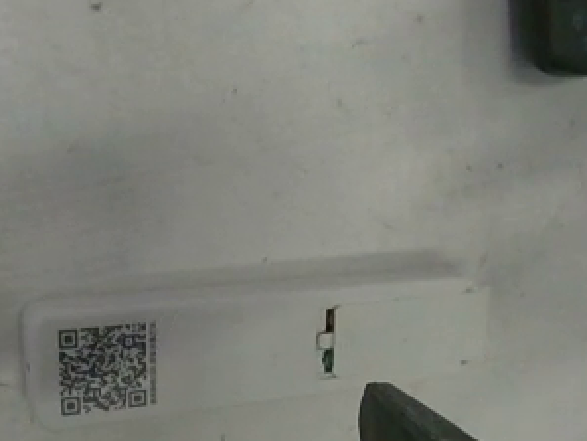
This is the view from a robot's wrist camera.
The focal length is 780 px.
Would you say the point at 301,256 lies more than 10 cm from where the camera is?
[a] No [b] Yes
[b]
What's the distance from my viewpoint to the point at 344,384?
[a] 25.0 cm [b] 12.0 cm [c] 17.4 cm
[a]
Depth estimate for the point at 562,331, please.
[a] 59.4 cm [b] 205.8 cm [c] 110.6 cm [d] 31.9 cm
[d]
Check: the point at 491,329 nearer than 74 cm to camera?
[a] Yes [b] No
[a]
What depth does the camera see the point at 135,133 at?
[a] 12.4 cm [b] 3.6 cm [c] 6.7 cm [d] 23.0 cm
[d]
